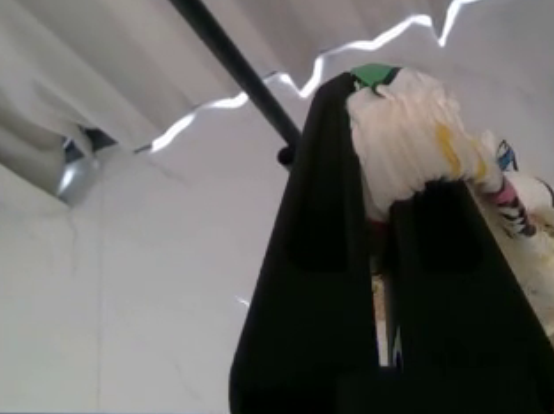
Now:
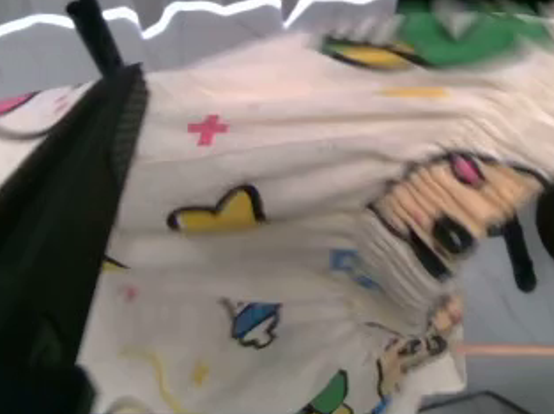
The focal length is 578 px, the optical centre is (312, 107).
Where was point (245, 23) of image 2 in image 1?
[397, 50]
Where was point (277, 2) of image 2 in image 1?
[425, 19]
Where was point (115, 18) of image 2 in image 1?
[271, 88]
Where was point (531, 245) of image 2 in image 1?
out of view
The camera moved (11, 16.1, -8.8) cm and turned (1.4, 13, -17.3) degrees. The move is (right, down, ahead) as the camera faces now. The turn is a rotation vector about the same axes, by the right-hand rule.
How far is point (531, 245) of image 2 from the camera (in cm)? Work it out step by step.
Same point in image 1: out of view, so can't triangulate
Depth: about 130.7 cm
